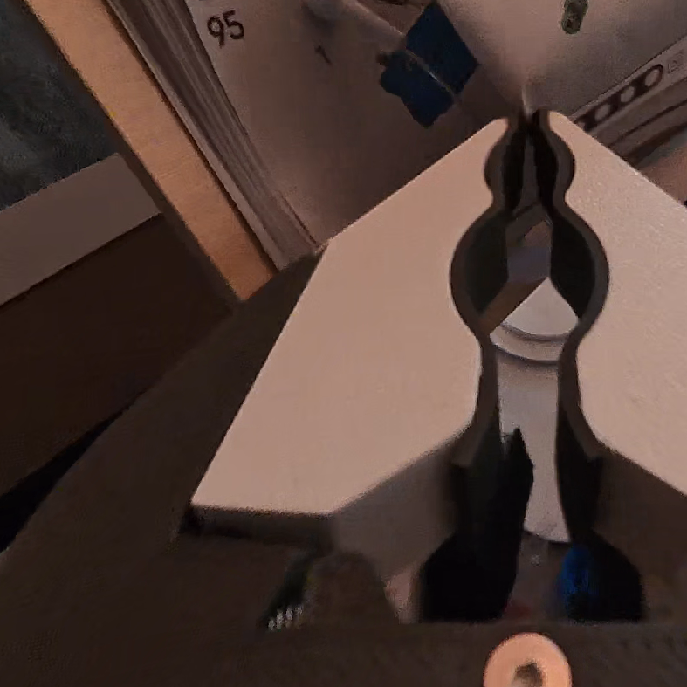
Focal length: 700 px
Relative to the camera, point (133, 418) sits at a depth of 84 mm.
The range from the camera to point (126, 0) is 151 mm.
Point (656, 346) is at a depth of 76 mm.
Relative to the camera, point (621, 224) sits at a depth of 92 mm.
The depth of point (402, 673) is 56 mm.
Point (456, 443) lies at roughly 73 mm from the camera.
